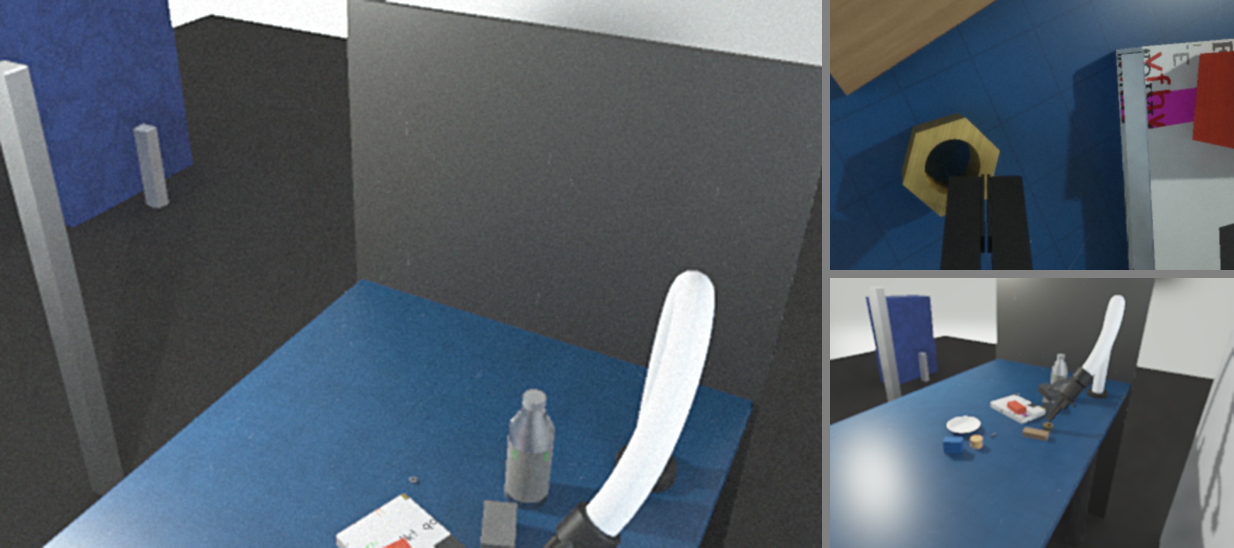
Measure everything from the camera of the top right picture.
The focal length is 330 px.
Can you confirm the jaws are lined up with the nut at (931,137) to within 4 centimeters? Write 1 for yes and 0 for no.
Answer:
1
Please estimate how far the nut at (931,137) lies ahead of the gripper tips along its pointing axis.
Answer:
Something like 1.5 centimeters.
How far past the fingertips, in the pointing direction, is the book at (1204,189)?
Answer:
Looks like 2.3 centimeters.
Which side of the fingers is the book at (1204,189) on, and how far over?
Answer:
Close to 10.2 centimeters right.
